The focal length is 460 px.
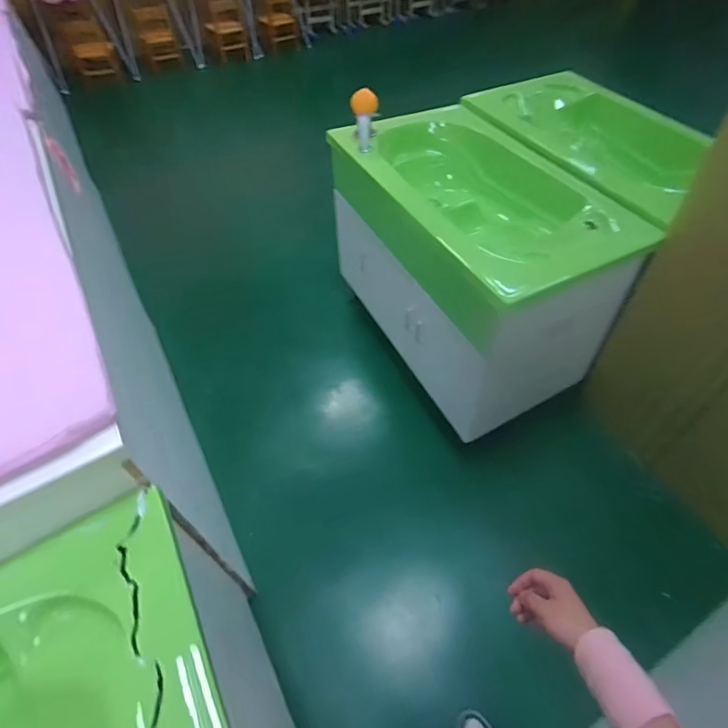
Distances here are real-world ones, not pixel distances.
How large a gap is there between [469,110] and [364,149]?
1.719 feet

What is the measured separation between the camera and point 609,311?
4.920 ft

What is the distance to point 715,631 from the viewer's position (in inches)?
63.62

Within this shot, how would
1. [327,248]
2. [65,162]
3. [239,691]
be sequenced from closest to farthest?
[239,691] < [65,162] < [327,248]

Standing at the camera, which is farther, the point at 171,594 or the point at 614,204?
the point at 614,204

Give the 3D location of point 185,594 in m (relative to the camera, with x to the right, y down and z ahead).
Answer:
(-0.245, 0.314, 0.716)

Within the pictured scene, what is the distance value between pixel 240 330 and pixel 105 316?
730 mm

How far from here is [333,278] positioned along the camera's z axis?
227.5cm

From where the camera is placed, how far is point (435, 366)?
1.585m

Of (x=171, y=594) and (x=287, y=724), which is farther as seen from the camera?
(x=287, y=724)

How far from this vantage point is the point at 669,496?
160.3cm

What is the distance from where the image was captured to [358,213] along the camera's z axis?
1603mm

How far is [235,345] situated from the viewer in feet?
7.437

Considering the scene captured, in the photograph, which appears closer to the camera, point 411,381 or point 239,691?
point 239,691

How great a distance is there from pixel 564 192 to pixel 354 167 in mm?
696

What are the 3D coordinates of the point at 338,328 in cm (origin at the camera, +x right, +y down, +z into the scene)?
(-10.4, -18.4, 213.6)

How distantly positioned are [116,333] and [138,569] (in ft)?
3.585

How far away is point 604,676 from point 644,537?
149.7 cm

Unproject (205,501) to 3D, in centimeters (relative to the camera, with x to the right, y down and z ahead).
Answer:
(-50.4, 42.7, 161.4)

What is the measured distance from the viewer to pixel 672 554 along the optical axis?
1.658 meters

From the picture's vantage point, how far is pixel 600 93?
5.151ft

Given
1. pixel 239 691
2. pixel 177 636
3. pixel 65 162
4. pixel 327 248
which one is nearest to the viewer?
pixel 177 636

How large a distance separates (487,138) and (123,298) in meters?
1.482
